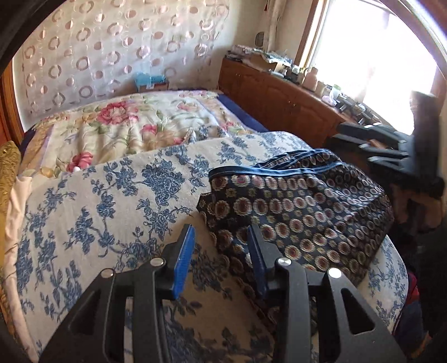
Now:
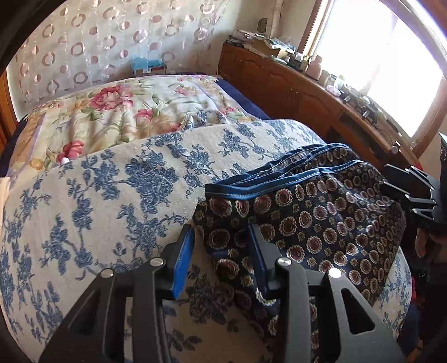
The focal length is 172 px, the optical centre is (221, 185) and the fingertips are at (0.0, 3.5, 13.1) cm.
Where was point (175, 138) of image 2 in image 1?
[181, 149]
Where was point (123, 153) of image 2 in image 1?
[139, 161]
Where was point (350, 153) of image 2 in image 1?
[332, 157]
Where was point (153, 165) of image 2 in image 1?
[164, 170]
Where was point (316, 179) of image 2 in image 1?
[295, 178]
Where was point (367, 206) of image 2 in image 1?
[345, 200]
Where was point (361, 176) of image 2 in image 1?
[343, 175]
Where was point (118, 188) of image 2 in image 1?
[136, 187]
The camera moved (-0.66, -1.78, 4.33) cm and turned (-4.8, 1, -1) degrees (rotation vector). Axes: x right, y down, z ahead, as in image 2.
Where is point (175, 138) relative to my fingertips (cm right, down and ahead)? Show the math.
Same point in image 1: (181, 149)
Lens distortion: small
Without the rotation = (181, 149) rotated by (4.8, -1, 1) degrees = (178, 133)
Shift in y = 133 - 138 = -5 px, too small to triangulate
Depth ~ 19.9 cm
Right of the camera ~ -5.6 cm
Down from the camera ~ -5.8 cm
From the fingertips = (right, down, depth) - fingertips = (-5.6, -5.8, 19.9) - (0.0, 3.5, 13.1) = (-5.6, -9.3, 6.8) cm
If I closed now, would that point be between the fingertips? no
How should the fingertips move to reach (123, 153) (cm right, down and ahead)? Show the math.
Same point in image 1: (139, 161)
Lens distortion: too large to triangulate
Depth ~ 16.7 cm
Right of the camera ~ -11.0 cm
Down from the camera ~ -3.6 cm
From the fingertips = (right, down, depth) - fingertips = (-11.0, -3.6, 16.7) - (0.0, 3.5, 13.1) = (-11.0, -7.1, 3.6) cm
If I closed now, would that point be between the fingertips? no
